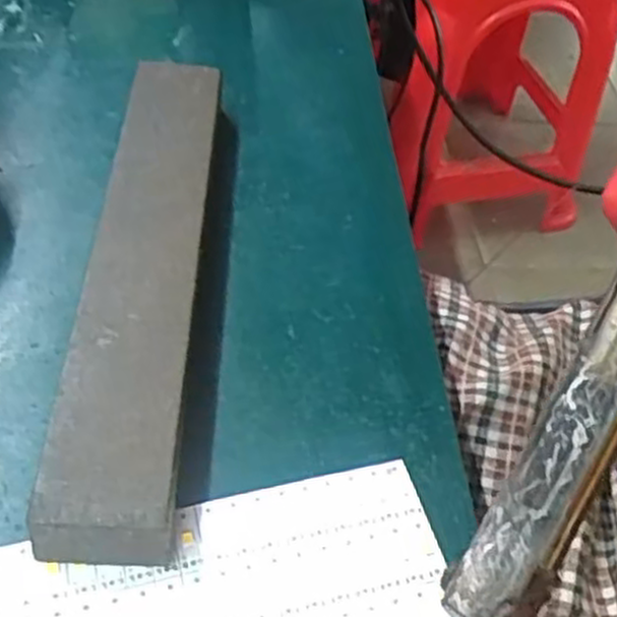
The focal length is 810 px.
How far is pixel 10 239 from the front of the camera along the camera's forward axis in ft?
0.880

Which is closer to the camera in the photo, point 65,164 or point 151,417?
point 151,417

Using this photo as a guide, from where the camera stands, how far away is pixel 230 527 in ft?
0.686

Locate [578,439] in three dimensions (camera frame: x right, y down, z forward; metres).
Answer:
(0.053, 0.026, 0.160)

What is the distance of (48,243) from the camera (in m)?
0.269

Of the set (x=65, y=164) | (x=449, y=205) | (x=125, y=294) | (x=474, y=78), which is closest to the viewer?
(x=125, y=294)

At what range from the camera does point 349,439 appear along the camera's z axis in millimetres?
231

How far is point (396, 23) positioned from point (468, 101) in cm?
95.8

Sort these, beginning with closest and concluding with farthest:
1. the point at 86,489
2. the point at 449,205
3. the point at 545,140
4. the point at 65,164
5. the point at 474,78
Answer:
the point at 86,489
the point at 65,164
the point at 449,205
the point at 474,78
the point at 545,140

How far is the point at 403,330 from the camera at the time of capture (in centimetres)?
26.1

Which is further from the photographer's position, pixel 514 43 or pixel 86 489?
pixel 514 43

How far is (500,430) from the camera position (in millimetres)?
301

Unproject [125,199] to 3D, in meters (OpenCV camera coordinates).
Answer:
(-0.058, -0.035, 0.259)

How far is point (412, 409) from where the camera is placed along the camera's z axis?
240 millimetres

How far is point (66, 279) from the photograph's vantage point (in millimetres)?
260

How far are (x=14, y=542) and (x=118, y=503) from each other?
0.108 feet

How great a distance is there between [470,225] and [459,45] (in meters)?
0.342

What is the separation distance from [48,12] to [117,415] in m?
0.232

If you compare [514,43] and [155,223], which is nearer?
[155,223]

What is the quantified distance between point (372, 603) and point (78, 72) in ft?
0.799

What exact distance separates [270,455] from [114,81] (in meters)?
0.183

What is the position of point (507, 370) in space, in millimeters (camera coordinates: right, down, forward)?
(77, 24, 313)

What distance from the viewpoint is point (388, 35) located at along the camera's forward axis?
1.886ft
